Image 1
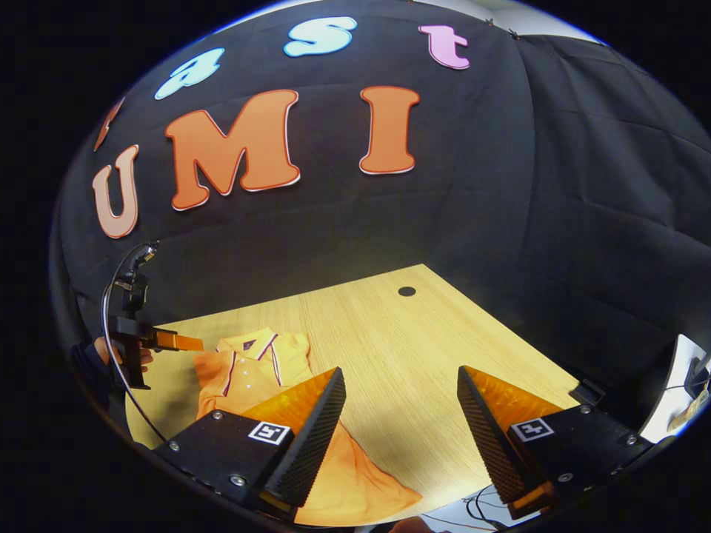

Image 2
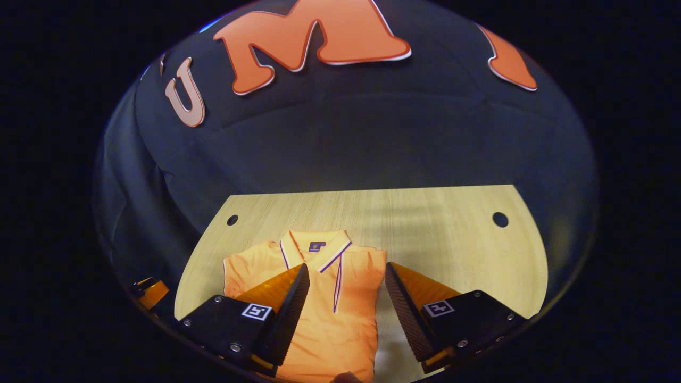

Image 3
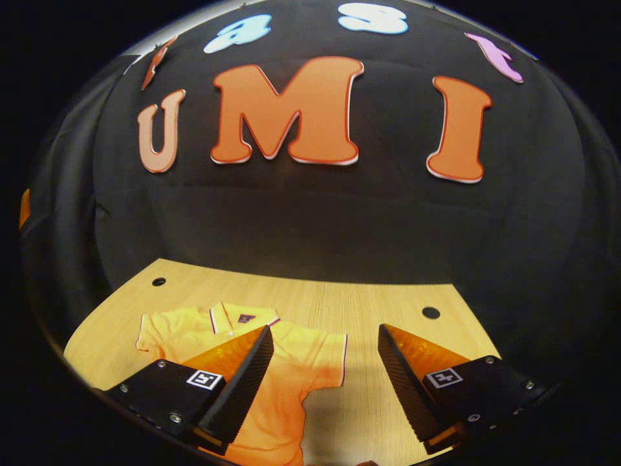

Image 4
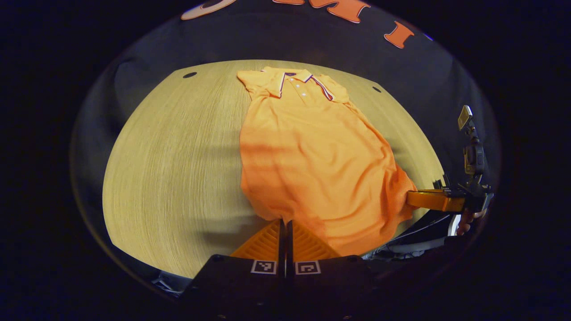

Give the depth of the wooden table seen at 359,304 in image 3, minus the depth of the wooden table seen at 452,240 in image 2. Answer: 187 millimeters
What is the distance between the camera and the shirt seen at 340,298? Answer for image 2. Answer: 259 millimeters
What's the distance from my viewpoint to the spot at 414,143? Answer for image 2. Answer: 327 millimeters
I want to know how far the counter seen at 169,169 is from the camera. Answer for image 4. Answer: 172 millimeters
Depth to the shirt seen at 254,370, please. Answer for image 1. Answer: 426 millimeters
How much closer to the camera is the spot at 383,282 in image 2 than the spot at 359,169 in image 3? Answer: 145 millimeters
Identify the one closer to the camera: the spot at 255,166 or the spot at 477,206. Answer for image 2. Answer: the spot at 477,206
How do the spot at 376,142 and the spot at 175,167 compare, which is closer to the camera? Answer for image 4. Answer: the spot at 175,167
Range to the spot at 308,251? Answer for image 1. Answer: 669 millimeters
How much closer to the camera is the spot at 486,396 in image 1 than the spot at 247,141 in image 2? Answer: 304 millimeters
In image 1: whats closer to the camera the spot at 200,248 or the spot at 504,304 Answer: the spot at 200,248
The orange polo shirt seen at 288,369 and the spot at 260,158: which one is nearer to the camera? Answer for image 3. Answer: the orange polo shirt seen at 288,369
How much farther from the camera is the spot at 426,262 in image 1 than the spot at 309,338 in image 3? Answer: 432 millimeters
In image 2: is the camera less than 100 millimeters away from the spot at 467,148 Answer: no
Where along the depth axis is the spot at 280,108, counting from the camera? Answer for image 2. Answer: 301 millimeters
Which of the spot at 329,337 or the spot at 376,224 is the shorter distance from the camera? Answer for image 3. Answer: the spot at 329,337
